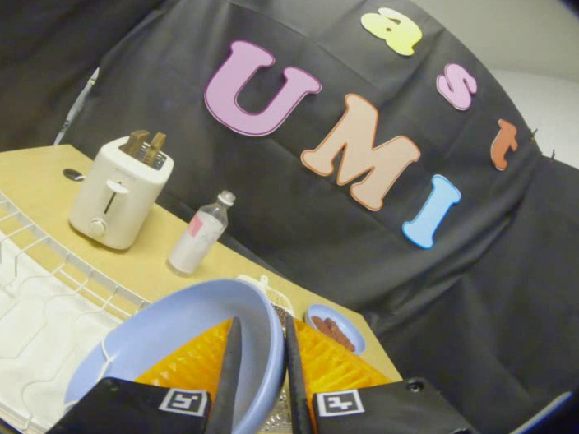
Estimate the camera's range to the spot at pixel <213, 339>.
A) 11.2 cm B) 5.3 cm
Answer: A) 11.2 cm
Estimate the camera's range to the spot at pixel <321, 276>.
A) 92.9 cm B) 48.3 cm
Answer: A) 92.9 cm
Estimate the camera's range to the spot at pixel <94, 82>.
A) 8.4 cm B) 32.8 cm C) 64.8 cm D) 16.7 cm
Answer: C) 64.8 cm
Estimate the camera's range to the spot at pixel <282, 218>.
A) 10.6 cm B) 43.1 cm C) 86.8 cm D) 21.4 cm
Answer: C) 86.8 cm
